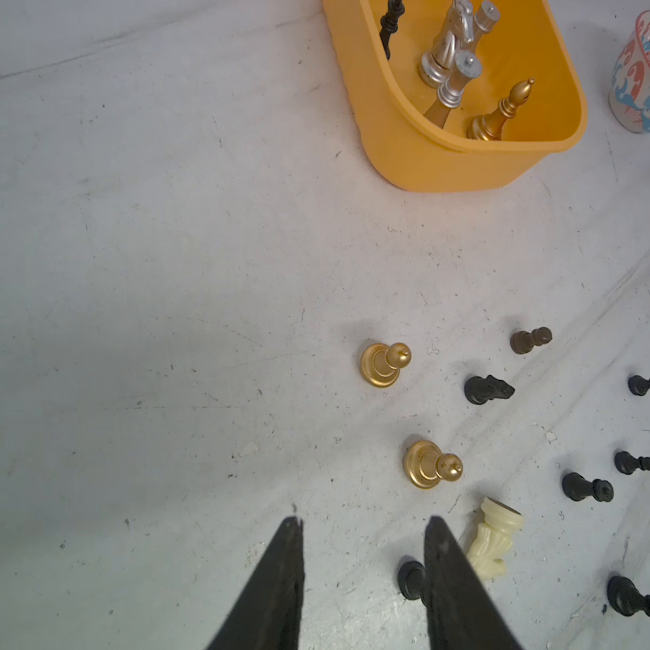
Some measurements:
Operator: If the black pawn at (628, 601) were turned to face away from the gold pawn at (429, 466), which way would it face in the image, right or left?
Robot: right
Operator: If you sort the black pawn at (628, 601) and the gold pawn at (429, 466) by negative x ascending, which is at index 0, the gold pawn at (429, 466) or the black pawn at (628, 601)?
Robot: the black pawn
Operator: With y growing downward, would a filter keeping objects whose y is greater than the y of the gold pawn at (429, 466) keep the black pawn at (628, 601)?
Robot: yes
